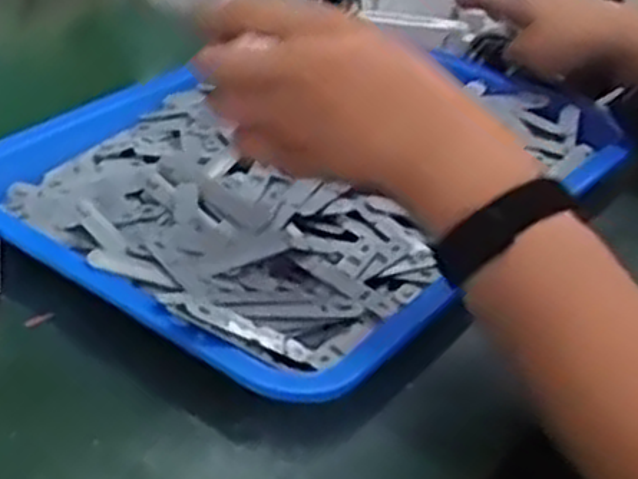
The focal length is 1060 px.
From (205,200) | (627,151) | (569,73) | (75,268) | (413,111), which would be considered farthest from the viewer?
(569,73)

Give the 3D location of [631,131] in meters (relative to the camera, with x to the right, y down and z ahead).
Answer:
(0.247, -0.086, 0.872)

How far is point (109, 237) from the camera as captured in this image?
65.7cm

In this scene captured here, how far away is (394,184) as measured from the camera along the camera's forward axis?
0.582 meters

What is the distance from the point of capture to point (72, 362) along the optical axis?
607mm

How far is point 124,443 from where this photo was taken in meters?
0.558

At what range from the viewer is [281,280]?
2.141ft

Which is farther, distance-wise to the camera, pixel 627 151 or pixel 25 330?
pixel 627 151

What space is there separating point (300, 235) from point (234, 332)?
11.9cm

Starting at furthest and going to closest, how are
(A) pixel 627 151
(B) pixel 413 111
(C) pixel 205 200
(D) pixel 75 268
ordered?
1. (A) pixel 627 151
2. (C) pixel 205 200
3. (D) pixel 75 268
4. (B) pixel 413 111

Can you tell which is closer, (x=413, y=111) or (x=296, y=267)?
(x=413, y=111)

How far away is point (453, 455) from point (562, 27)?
1.610 feet

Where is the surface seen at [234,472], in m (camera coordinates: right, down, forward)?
(-0.045, 0.123, 0.554)

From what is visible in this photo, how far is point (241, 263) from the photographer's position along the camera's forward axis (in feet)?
2.104

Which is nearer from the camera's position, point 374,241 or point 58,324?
point 58,324

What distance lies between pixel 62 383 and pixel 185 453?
86mm

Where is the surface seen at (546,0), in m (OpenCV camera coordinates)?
(0.195, -0.205, 0.940)

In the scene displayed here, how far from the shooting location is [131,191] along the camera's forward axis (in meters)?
0.701

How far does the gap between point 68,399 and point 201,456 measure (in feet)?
0.275

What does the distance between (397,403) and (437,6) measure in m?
0.601

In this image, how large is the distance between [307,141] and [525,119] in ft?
1.184

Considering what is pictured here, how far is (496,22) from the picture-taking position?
3.277 ft

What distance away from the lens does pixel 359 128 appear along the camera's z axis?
566mm
